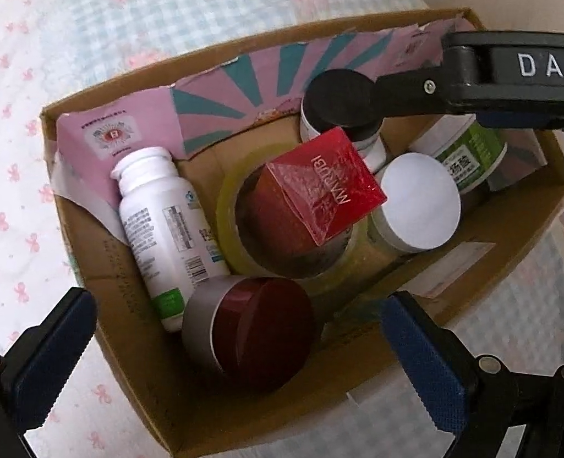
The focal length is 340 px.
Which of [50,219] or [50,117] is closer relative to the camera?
[50,117]

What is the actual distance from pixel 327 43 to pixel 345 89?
0.033 m

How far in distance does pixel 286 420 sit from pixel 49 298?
0.686 ft

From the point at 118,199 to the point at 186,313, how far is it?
89 mm

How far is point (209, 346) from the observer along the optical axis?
168mm

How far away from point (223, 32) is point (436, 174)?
239 mm

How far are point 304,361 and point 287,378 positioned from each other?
14 mm

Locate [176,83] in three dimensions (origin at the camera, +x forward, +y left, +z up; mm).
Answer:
(161, 54, 76)

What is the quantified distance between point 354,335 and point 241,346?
0.074m

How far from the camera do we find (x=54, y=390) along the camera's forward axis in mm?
72

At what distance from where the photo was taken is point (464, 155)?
0.768ft

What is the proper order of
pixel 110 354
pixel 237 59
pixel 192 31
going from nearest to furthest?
pixel 110 354 → pixel 237 59 → pixel 192 31

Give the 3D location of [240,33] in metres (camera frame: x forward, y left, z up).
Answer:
(0.297, 0.038, 0.195)

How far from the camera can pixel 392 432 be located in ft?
0.882

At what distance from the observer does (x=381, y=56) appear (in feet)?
0.728

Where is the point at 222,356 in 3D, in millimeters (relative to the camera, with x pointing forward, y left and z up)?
(163, 29, -65)

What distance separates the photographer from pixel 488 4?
39.7cm

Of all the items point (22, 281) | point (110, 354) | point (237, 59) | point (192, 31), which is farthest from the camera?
point (192, 31)

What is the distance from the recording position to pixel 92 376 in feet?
0.735

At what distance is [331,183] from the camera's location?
163mm

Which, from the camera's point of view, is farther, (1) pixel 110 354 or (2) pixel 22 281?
(2) pixel 22 281

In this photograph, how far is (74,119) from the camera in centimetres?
14.4

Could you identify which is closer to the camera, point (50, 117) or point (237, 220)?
point (50, 117)
